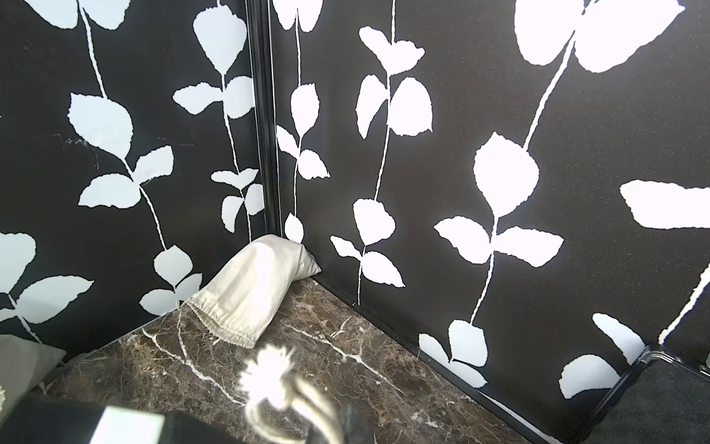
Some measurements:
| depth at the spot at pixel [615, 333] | 40.7 centimetres |
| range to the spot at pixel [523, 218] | 43.2 centimetres |
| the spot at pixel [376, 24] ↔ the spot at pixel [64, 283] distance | 66.2 centimetres |
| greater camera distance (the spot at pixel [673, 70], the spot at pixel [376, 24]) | The spot at pixel [376, 24] |
